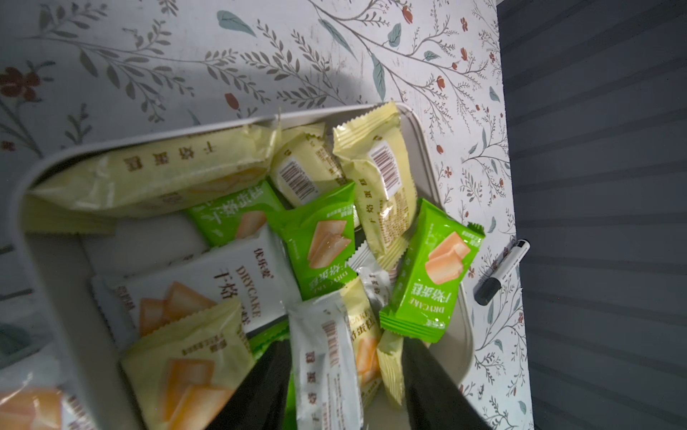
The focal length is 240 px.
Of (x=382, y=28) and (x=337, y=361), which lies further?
(x=382, y=28)

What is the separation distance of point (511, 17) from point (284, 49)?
0.466 meters

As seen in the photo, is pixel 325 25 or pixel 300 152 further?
pixel 325 25

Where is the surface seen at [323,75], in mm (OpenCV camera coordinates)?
(-15, -103, 190)

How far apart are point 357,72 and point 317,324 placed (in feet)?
0.625

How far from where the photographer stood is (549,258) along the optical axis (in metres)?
0.389

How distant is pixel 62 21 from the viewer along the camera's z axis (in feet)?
0.364

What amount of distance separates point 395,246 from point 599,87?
1.364 feet

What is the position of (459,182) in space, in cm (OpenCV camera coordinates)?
(13.9, -3.6, 28.7)

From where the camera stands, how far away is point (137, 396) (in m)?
0.094

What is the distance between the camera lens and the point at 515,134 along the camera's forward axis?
1.381 feet

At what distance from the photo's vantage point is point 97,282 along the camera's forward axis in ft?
0.331

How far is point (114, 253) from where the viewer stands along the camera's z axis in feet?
0.371

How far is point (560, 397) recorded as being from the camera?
0.384m

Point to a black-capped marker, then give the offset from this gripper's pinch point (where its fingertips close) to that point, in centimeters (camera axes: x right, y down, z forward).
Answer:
[501,271], offset (20.4, 1.8, 21.4)

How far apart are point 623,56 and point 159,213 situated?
53.6 cm

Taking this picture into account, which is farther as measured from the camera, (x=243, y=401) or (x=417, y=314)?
(x=417, y=314)

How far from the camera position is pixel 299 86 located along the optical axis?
17.8 cm
